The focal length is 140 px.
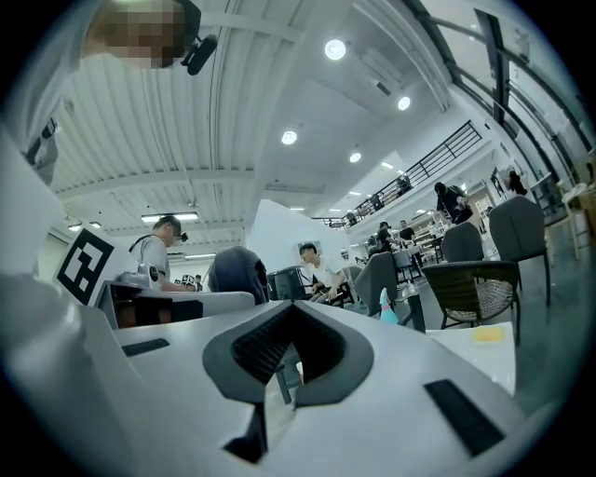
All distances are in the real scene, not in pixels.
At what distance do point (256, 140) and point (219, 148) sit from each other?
540 millimetres

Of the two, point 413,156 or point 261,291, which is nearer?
point 261,291

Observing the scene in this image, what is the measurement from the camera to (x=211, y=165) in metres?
1.876

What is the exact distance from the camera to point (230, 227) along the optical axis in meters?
3.746

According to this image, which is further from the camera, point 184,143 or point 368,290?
point 184,143

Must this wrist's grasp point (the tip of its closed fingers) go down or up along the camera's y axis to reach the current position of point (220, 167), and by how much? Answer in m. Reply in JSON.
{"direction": "up", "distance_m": 1.121}

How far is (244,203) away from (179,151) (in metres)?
1.802

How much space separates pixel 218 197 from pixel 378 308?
10.279 feet

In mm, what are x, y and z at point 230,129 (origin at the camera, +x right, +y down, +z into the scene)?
(-814, -1322, 1460)

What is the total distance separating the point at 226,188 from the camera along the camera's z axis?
2.496 meters

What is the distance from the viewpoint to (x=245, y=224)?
3816 millimetres

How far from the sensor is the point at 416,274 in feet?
8.446

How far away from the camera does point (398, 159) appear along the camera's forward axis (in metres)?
4.337

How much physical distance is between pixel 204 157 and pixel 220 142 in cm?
36.8

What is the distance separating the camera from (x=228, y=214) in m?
3.430

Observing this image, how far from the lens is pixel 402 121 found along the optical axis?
320.7 centimetres

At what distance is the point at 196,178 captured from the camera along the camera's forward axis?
179.7 cm

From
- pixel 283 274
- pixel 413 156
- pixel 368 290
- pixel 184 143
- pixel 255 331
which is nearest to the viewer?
pixel 255 331

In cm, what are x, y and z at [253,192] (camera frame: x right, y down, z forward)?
(-75.3, -76.7, 249.4)

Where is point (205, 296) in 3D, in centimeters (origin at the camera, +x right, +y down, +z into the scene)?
(-7.0, 4.9, 9.4)

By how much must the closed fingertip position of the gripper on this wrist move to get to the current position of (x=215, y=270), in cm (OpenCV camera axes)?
(-6.9, -1.7, 1.6)

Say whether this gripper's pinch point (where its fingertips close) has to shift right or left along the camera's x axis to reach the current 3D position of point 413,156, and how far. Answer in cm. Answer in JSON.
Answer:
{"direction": "right", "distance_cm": 435.6}

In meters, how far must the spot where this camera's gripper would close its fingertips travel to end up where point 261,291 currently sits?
0.044

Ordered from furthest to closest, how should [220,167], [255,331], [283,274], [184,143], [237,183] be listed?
[283,274] → [237,183] → [220,167] → [184,143] → [255,331]

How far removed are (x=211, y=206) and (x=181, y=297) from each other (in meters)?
3.396

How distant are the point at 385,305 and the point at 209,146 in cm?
238.0
